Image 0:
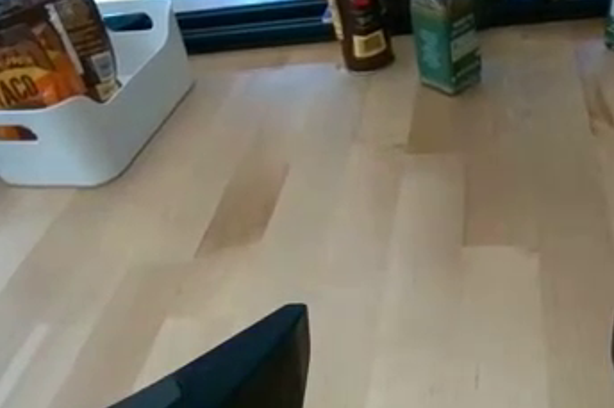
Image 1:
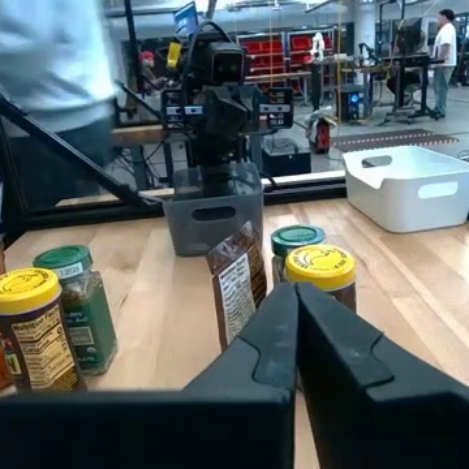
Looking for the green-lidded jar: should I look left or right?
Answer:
Left.
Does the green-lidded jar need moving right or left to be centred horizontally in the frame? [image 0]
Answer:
Left.
